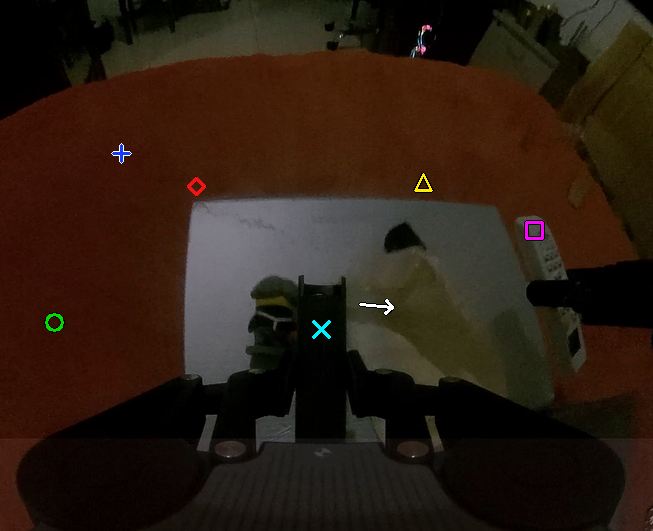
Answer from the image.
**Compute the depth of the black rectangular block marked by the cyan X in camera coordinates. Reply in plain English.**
The depth is 13.9 centimetres.

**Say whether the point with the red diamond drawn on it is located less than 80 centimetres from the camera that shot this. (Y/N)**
Y

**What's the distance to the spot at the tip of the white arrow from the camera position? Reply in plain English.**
Somewhere near 22.0 centimetres.

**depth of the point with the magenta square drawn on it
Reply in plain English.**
About 20.2 centimetres from the camera.

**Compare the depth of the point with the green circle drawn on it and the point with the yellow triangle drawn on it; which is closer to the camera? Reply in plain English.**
The point with the green circle drawn on it, I think.

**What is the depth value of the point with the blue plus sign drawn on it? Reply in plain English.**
Approximately 34.3 centimetres.

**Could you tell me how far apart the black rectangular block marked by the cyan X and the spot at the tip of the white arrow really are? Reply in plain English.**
Straight line: 9.4 centimetres.

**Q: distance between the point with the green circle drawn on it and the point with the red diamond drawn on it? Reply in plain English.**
Best guess: 22.6 centimetres.

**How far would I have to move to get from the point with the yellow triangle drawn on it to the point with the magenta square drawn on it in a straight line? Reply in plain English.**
About 21.2 centimetres, straight-line.

